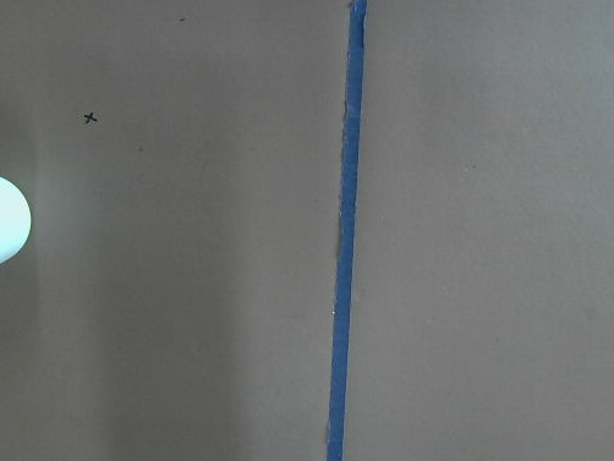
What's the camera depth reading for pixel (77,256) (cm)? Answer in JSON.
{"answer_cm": 36.2}
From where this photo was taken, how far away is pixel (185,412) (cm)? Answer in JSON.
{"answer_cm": 37.2}
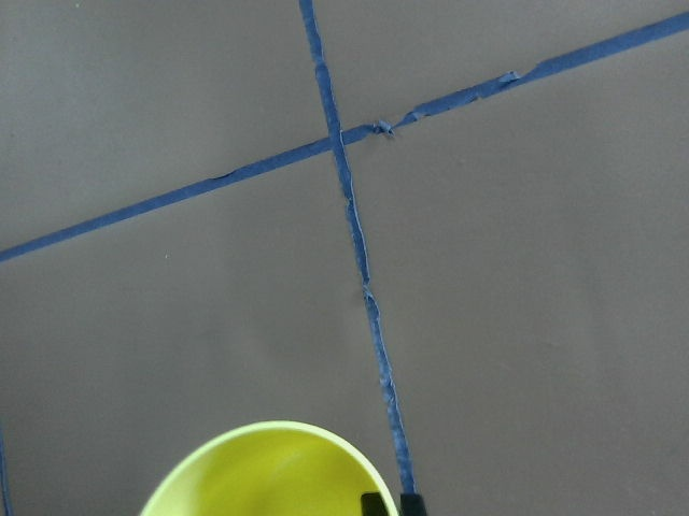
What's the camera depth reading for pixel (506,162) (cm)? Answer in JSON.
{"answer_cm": 31.7}
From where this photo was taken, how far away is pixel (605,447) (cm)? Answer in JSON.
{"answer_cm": 29.5}
